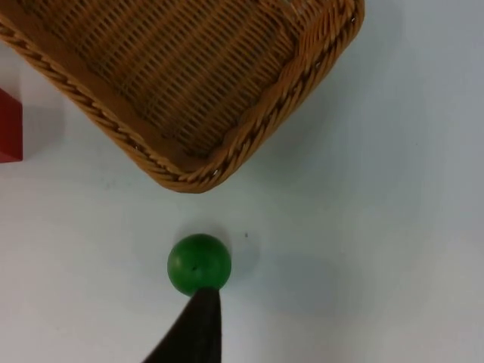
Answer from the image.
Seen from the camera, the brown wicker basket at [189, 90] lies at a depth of 345 mm.
